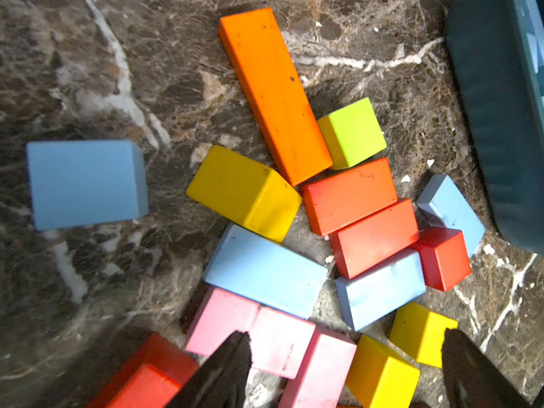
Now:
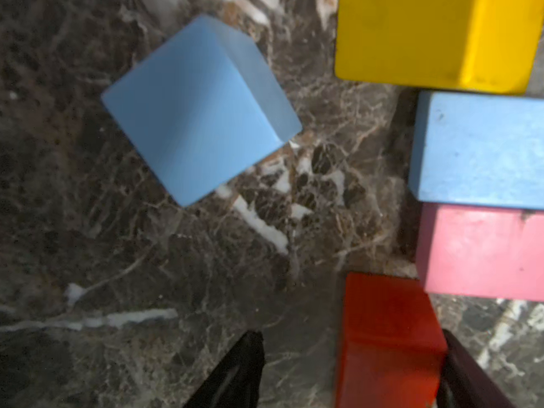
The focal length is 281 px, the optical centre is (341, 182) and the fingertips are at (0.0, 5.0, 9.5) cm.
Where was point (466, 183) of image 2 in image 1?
[234, 279]
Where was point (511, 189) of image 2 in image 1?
[256, 289]
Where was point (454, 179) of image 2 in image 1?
[229, 274]
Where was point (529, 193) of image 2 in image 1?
[264, 294]
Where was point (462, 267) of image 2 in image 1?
[216, 333]
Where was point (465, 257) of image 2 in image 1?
[220, 327]
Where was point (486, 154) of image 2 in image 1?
[249, 266]
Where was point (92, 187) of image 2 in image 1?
out of view
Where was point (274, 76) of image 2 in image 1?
[145, 176]
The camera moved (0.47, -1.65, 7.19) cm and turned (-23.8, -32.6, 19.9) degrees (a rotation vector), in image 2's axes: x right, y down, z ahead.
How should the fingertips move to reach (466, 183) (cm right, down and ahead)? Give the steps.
Match in image 1: (234, 279)
Lens distortion: small, but non-square pixels can throw off triangulation
Depth by eye ≈ 7.8 cm
Right of the camera = (x - centre x) · depth / focal length = (466 - 341) · 7.8 / 281 = 3.5 cm
Down from the camera = (y - centre y) · depth / focal length = (183 - 182) · 7.8 / 281 = 0.0 cm
From the fingertips = (right, down, depth) - fingertips = (3.5, 0.0, 7.8) - (0.0, 5.0, 9.5) = (3.5, -5.0, -1.7) cm
Is that point where the fingertips would close? no
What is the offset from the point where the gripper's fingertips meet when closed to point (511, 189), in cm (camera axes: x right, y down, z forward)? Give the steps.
Match in image 1: (256, 289)
Lens distortion: small
Corrected for the turn = (256, 289) rotated by (23.8, 32.6, -19.9) degrees = (439, 161)
Disparity in x = 439 - 511 = -72 px
Pixels from centre = 439 - 341 = 98 px
Depth = (focal length · move right - pixels from centre · move ahead) / disparity = (281 · 0.47 - 98 · 7.19) / (-72) = (132.07 - 704.62) / (-72) = -572.55 / (-72) = 8.0 cm
Right of the camera = (x - centre x) · depth / focal length = (511 - 341) · 8.0 / 281 = 4.8 cm
Down from the camera = (y - centre y) · depth / focal length = (189 - 182) · 8.0 / 281 = 0.2 cm
From the fingertips = (right, down, depth) - fingertips = (4.8, 0.2, 8.0) - (0.0, 5.0, 9.5) = (4.8, -4.8, -1.5) cm
Is that point where the fingertips would close? no
